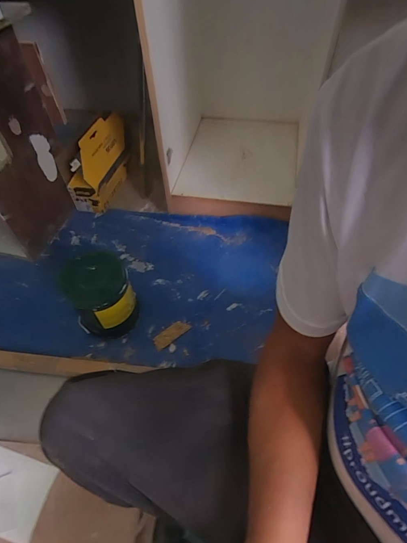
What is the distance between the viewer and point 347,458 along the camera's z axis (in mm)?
304

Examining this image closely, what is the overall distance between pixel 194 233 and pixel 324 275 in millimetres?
1036

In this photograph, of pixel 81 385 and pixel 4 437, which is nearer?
pixel 81 385

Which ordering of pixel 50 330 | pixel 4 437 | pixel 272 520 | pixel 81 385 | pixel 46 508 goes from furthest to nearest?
pixel 50 330
pixel 4 437
pixel 46 508
pixel 81 385
pixel 272 520

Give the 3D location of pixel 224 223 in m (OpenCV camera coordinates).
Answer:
(0.082, -0.186, 1.255)

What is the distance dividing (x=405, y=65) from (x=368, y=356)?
0.201 metres

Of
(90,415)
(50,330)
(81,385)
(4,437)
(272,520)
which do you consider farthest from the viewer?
(50,330)

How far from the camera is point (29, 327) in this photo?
101.1 centimetres

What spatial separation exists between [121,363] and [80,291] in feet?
0.818

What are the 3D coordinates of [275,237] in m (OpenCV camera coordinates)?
(0.265, -0.122, 1.175)

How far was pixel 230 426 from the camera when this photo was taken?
37.2 centimetres

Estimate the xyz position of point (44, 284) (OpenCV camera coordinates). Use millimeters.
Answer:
(-579, 48, 1135)

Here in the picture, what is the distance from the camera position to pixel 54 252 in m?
1.233

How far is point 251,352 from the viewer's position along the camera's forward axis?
90.2cm

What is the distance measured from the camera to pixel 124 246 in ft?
4.112

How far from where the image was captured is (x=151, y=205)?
1.446 meters

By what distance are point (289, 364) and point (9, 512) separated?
2.189 feet

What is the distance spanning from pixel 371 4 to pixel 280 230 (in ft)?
2.073

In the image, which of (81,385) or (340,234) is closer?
(340,234)

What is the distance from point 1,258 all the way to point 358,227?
4.208 feet

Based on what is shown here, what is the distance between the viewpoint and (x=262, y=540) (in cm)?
29.1

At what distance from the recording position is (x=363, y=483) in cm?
28.5

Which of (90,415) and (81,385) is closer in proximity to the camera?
(90,415)
